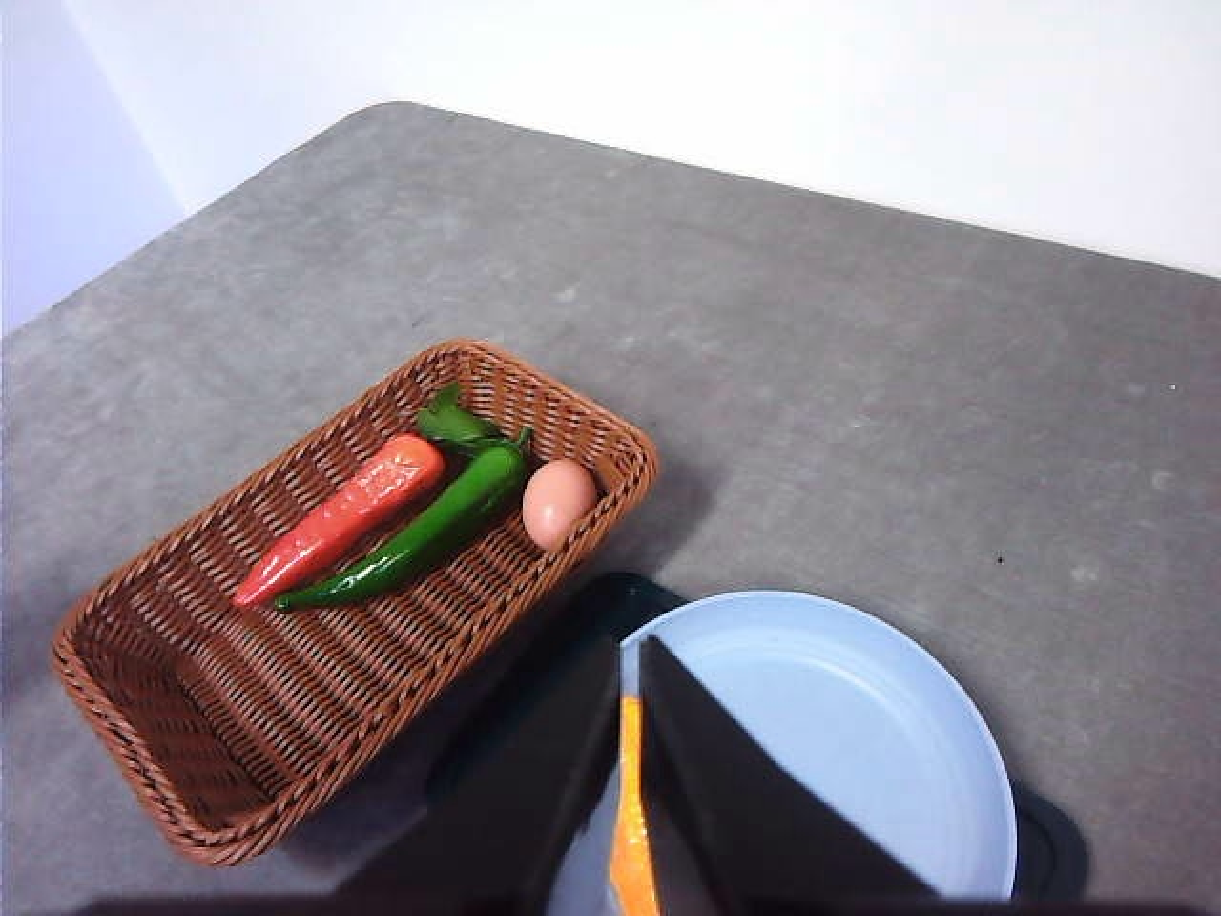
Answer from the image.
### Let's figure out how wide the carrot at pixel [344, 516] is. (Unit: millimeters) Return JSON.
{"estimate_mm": 30}

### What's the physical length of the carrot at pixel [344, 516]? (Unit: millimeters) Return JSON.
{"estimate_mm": 135}

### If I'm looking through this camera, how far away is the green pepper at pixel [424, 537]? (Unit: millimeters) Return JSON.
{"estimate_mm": 477}

